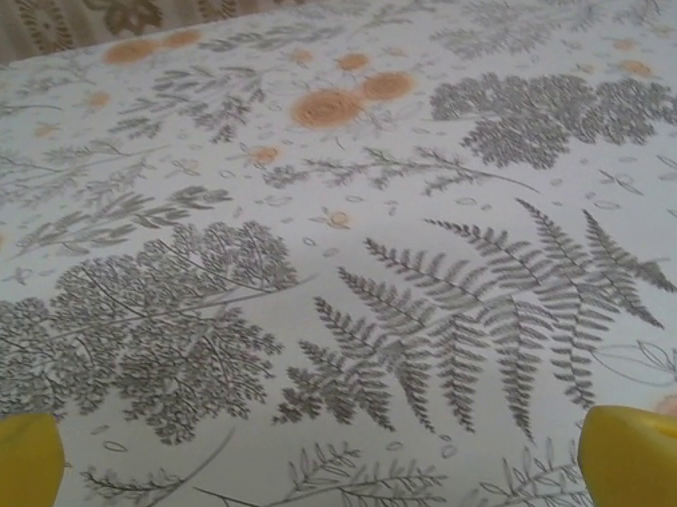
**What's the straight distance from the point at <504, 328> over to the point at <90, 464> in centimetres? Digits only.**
15.4

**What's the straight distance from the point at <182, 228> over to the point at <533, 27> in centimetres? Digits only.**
27.0

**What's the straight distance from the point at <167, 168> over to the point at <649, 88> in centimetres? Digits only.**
26.9

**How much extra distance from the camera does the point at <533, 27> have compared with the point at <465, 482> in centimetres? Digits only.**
19.0

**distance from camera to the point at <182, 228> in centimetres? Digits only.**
24.7

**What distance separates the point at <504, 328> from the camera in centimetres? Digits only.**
19.7

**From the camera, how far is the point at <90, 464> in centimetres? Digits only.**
17.3

